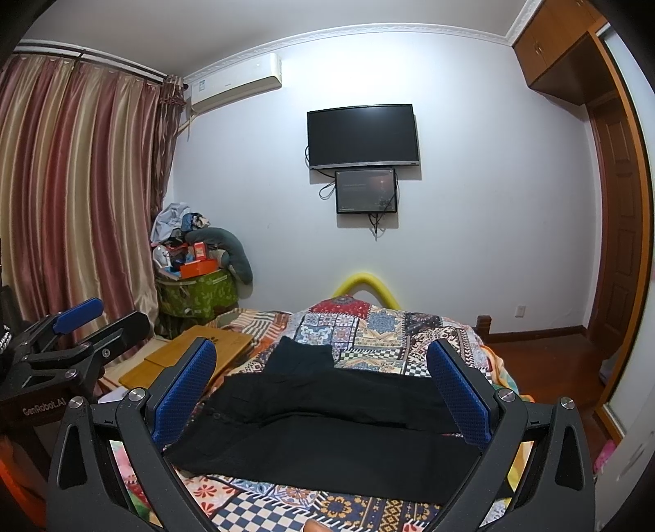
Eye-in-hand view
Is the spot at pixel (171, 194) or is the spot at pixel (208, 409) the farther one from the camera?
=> the spot at pixel (171, 194)
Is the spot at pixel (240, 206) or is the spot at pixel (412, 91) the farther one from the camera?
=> the spot at pixel (240, 206)
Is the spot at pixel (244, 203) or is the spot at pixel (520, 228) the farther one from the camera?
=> the spot at pixel (244, 203)
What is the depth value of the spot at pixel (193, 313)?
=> 1.59 m
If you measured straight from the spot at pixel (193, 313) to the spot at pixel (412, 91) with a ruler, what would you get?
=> 2.15 m
